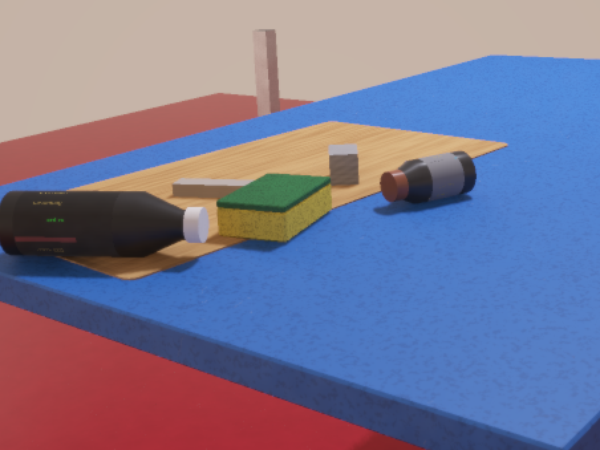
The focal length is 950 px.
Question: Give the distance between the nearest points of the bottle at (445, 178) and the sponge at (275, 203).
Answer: 2 in

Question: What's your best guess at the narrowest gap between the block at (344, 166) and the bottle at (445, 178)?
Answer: 3 in

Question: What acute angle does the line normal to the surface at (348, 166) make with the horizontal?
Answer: 0 deg

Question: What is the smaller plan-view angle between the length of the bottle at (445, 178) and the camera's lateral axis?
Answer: 29 deg

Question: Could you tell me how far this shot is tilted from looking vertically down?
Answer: 73 deg

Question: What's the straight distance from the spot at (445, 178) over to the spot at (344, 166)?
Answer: 5 in

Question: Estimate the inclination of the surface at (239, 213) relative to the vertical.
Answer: 1 deg

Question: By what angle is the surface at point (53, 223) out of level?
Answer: 73 deg

